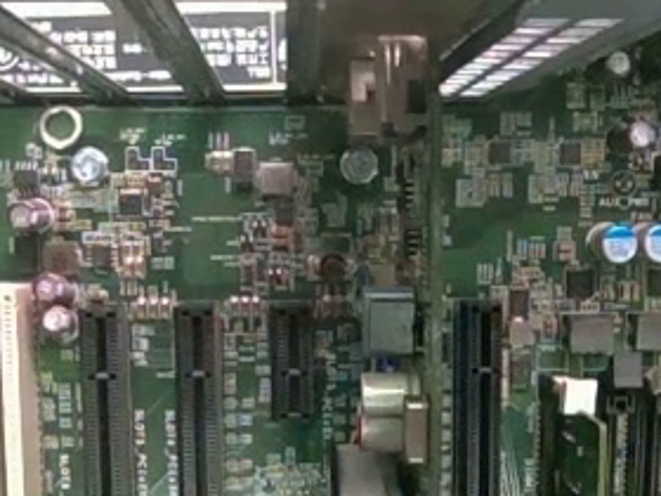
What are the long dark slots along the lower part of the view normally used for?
They are normally used for plugging expansion cards into a computer.
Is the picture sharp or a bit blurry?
A bit blurry
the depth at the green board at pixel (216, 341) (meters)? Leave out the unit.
0.205
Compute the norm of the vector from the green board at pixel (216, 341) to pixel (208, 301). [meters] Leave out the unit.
0.009
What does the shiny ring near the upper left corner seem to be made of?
It seems to be made of metal.
